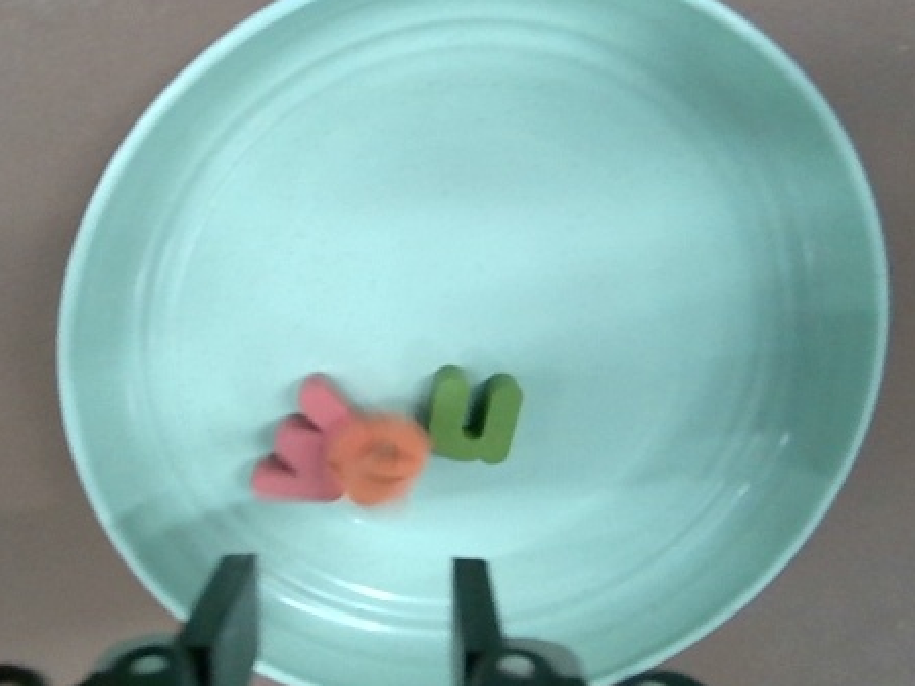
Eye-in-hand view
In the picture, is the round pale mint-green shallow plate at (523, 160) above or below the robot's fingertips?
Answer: Above.
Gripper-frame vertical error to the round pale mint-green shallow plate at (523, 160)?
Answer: Up: 9.4 centimeters.
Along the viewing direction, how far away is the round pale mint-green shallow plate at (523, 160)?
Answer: 19.4 centimeters.
